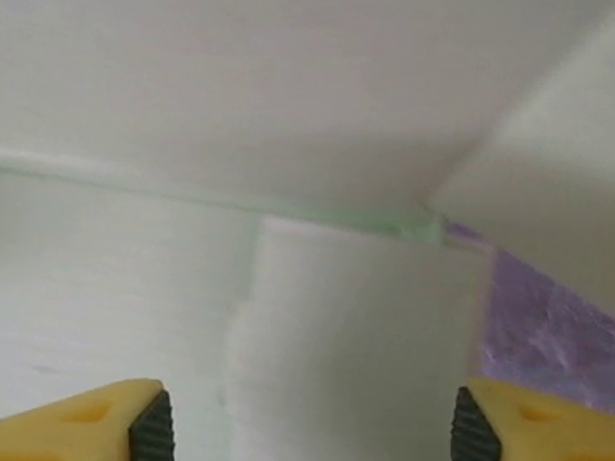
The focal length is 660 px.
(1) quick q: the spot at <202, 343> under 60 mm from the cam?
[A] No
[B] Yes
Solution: [A] No
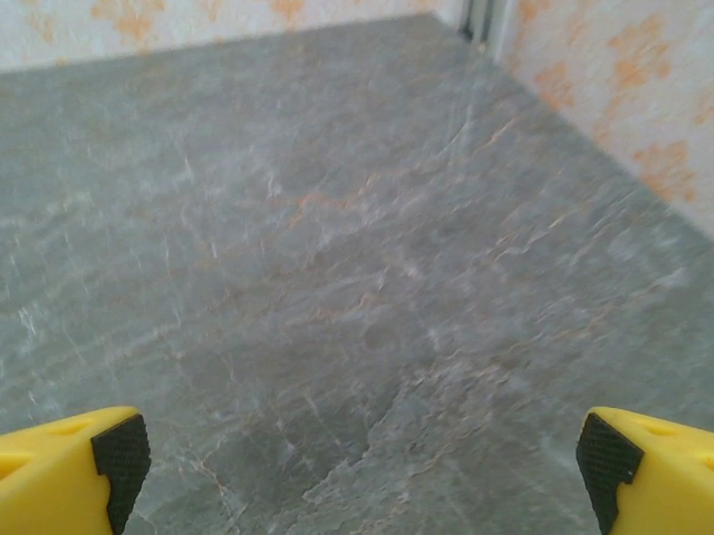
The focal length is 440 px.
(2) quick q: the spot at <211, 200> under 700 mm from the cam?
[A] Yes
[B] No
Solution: [A] Yes
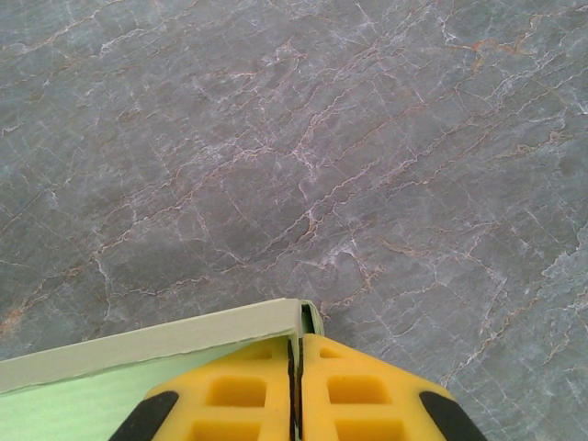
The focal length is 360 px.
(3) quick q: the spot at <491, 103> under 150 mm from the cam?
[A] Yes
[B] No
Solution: [B] No
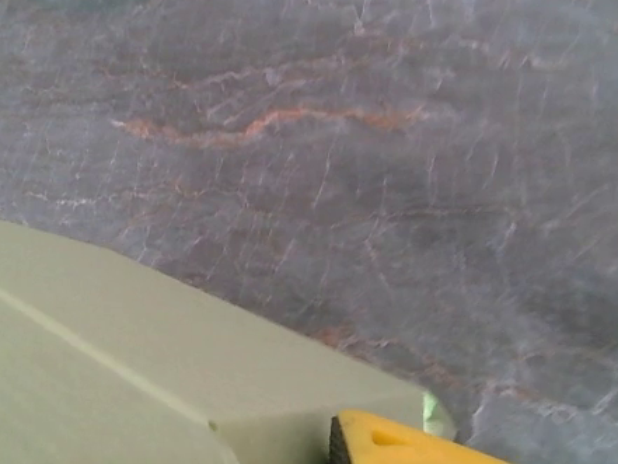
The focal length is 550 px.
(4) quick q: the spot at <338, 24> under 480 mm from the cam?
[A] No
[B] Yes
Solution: [B] Yes
